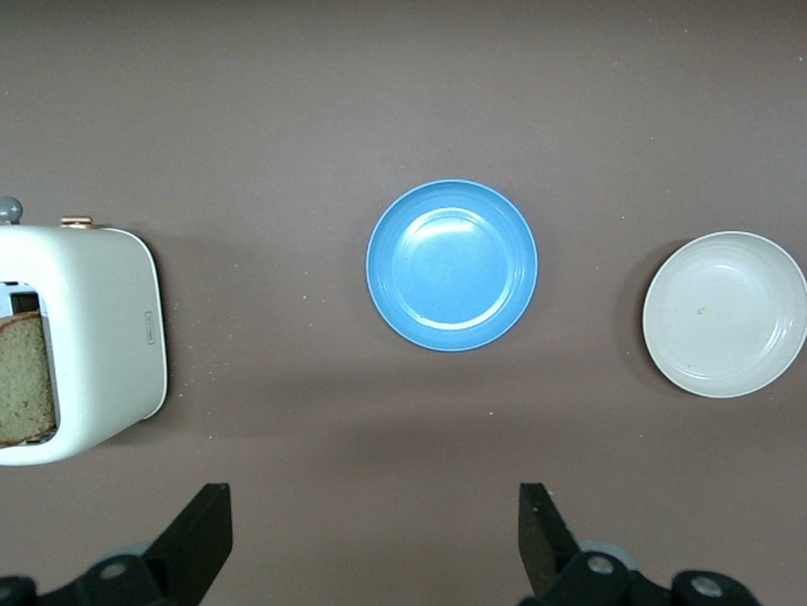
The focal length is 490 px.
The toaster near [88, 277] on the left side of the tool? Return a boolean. True
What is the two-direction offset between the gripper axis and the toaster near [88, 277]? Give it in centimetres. 29.2 cm left / 6.6 cm up.
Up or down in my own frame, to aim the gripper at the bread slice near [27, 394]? Down.
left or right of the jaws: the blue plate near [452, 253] Right.
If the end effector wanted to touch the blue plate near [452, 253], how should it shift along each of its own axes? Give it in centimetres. 6.2 cm right / 9.1 cm up / 42.8 cm forward.
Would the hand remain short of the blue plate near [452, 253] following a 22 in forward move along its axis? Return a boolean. False
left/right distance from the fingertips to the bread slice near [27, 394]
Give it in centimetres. 32.6 cm left.
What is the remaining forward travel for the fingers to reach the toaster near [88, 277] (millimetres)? 301 mm.
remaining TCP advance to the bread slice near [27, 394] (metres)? 0.260 m.
